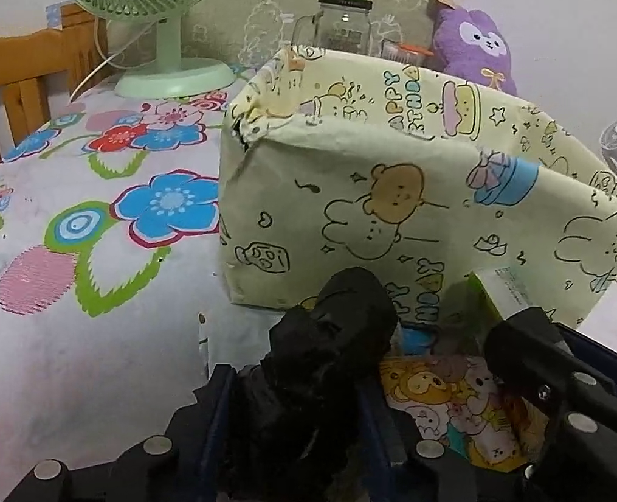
Which is the more faraway one, the spot at (121, 419) or the flowered bedsheet at pixel (44, 280)? -> The flowered bedsheet at pixel (44, 280).
Depth-wise, how much farther is the spot at (196, 127) than the spot at (376, 122)? [millimetres] -> About 93 millimeters.
How far from the camera would you say the spot at (329, 41) is? [millimetres] -> About 437 millimeters.
From the camera's point of view, which is nearer: the spot at (123, 182) or the spot at (468, 5)? -> The spot at (123, 182).
Is the spot at (27, 236) nearer than 290 millimeters to the camera or not? -> Yes.
